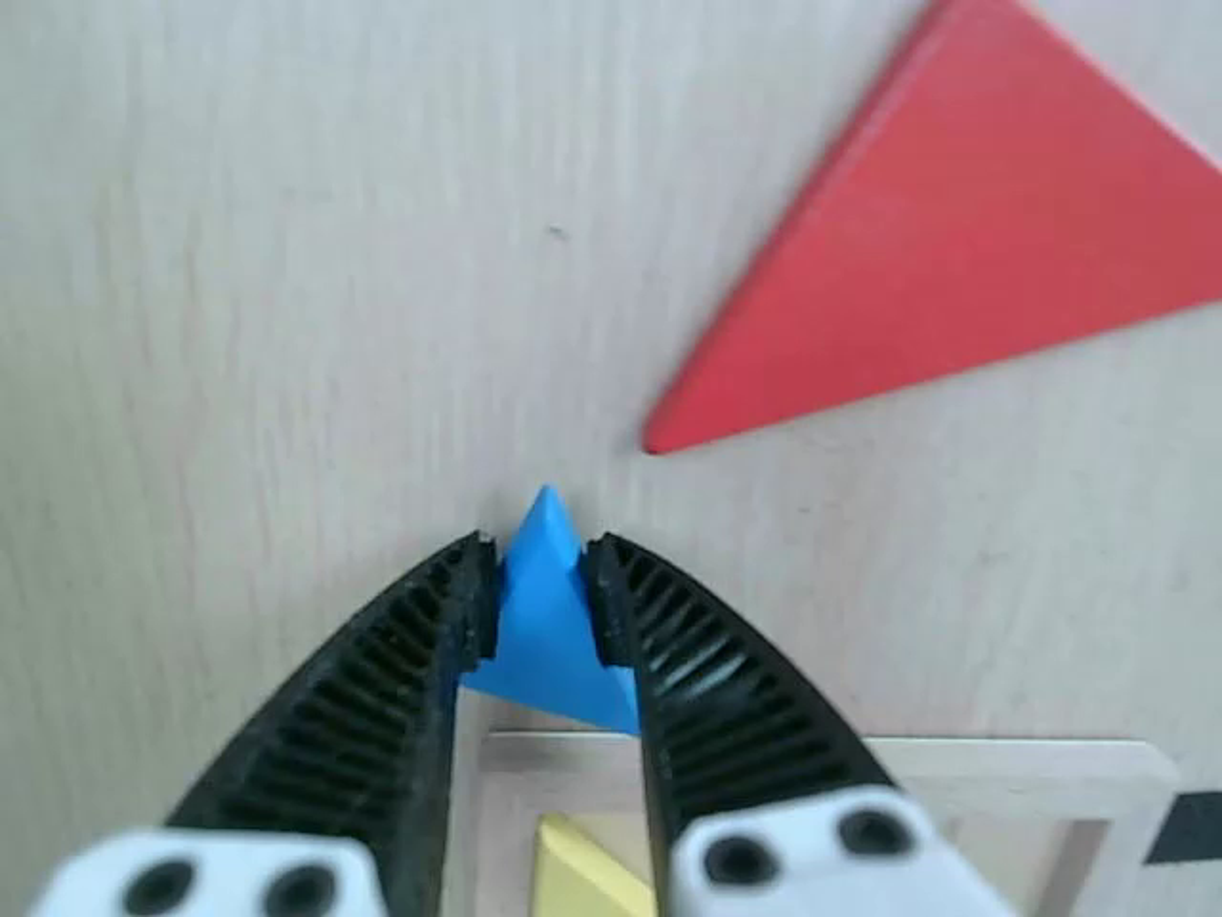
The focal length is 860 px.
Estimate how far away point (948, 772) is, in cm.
15.2
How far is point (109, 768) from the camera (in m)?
0.14
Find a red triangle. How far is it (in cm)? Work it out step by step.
Position in the image: (999, 209)
Edges: (872, 92), (950, 371)
Span in the image = √((950 - 872)² + (371 - 92)²) = 290 px
Physical span ≈ 4.0 cm
Depth = focal length × physical span / span in the image = 860 × 4.0 / 290 = 11.9 cm
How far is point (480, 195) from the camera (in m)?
0.11
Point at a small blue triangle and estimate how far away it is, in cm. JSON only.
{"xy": [545, 667], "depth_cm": 12.6}
